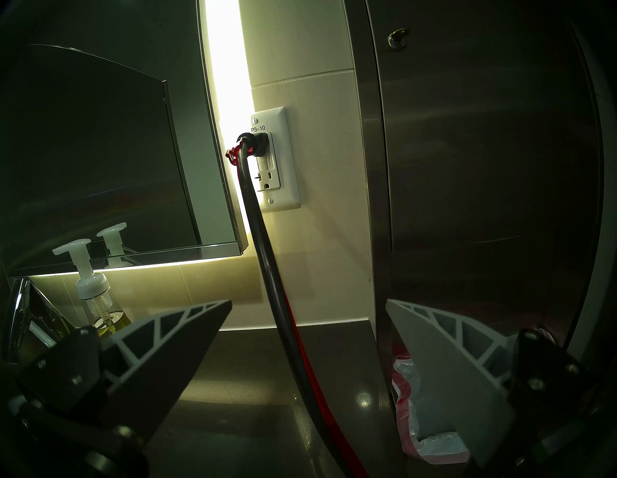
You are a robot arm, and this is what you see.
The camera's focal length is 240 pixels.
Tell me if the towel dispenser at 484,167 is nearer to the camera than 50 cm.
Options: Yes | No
Yes
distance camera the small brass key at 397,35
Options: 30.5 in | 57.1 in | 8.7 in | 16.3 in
8.7 in
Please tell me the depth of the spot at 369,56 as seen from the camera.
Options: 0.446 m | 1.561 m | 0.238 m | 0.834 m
0.238 m
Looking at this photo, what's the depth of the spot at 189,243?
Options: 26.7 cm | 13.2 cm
26.7 cm
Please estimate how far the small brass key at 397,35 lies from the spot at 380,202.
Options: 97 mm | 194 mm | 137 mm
194 mm
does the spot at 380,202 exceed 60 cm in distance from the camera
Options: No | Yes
No
